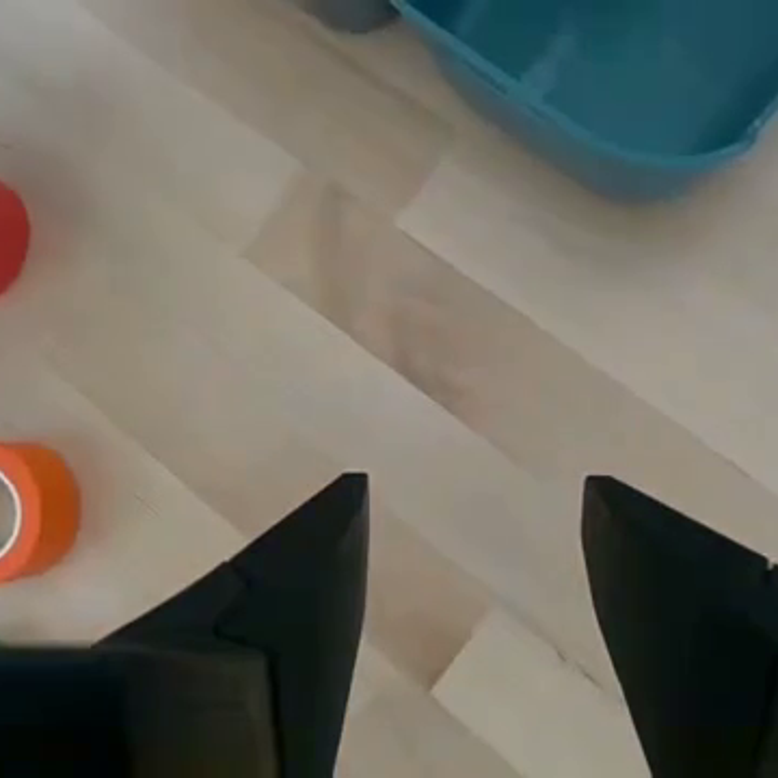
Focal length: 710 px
To centre the orange tape roll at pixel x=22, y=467 in view, should the wrist camera pan left or right?

left

Viewing the camera frame correctly, on which side of the gripper is the orange tape roll, right or left?

left

Suppose the robot wants the teal plastic bin at pixel x=638, y=87 dead centre in its view. Should it rotate the camera left or right?

right

Imagine arms parked at each side of the frame. Which arm, left or right, would need to stretch more to reach the teal plastic bin at pixel x=638, y=87?

left

